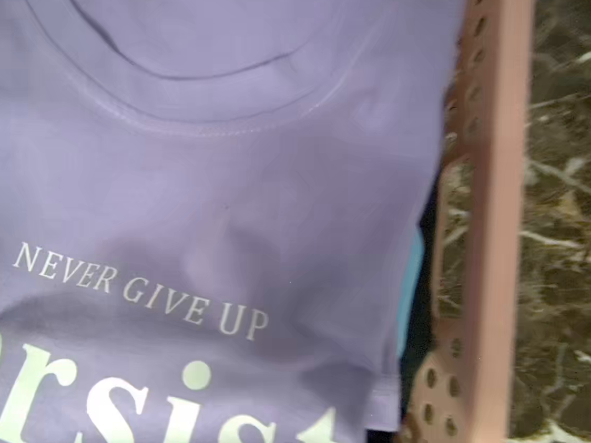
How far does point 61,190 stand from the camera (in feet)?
0.45

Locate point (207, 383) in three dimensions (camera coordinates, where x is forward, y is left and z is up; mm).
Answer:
(130, 34, -59)

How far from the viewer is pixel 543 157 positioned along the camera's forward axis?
26.2 cm

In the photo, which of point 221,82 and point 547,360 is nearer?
point 221,82

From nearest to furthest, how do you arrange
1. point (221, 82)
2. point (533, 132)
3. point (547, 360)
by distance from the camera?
1. point (221, 82)
2. point (547, 360)
3. point (533, 132)

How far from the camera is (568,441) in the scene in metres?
0.23

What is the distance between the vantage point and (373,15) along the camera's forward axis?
0.492ft

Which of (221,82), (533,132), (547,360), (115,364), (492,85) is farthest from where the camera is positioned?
(533,132)

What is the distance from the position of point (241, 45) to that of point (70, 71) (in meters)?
0.07

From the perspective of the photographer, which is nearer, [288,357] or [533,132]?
[288,357]

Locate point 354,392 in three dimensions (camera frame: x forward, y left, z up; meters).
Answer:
(0.139, -0.022, -0.062)

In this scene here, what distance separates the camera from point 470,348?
0.487ft

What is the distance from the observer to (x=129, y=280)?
0.14 meters

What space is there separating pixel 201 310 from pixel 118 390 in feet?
0.14

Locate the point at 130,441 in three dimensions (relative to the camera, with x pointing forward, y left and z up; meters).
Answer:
(0.115, 0.061, -0.076)

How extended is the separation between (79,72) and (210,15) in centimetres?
6.0

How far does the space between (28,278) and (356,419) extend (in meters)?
0.14

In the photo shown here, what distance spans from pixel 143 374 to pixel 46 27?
0.474ft

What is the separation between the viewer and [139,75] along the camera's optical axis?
14.7 centimetres

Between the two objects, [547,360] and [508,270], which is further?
[547,360]

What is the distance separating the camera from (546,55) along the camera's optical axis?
0.27 meters

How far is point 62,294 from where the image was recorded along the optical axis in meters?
0.13

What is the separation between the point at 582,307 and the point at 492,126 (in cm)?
15.2
